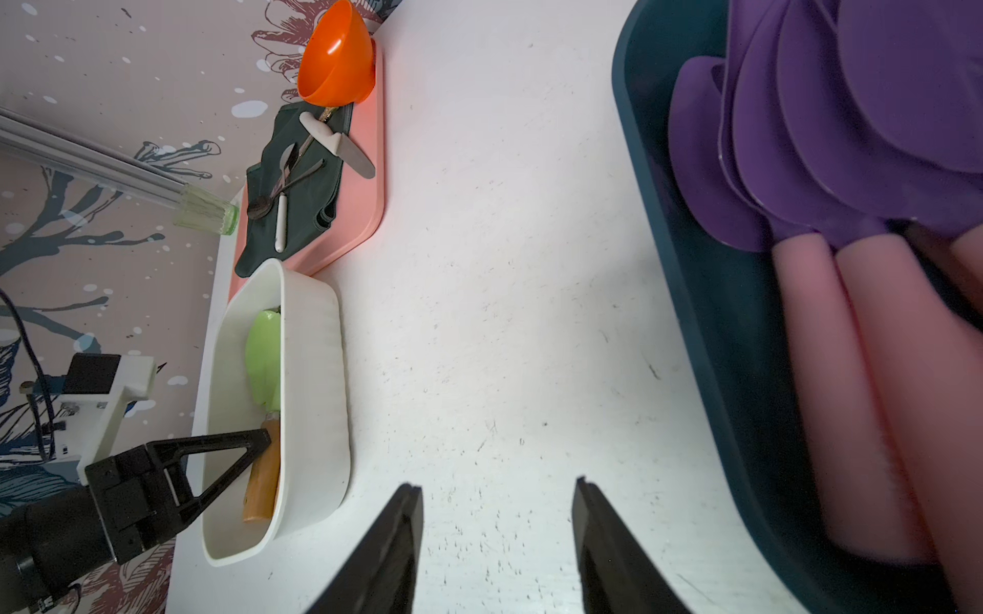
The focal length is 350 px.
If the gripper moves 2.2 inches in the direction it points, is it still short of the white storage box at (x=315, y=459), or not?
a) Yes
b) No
a
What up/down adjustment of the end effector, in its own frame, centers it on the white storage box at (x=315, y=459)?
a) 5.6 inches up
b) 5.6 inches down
b
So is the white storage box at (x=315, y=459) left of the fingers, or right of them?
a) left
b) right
a
